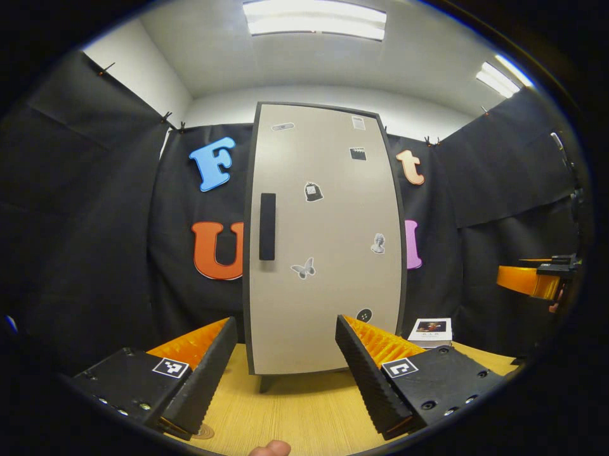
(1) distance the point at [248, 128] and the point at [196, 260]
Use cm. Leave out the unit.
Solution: 89.9
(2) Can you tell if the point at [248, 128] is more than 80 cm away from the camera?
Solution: Yes
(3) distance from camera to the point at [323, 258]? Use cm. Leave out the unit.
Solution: 41.2
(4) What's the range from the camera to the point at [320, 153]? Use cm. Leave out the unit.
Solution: 46.5
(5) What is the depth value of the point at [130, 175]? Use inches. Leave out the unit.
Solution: 24.9
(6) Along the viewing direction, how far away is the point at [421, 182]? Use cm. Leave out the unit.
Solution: 109.0
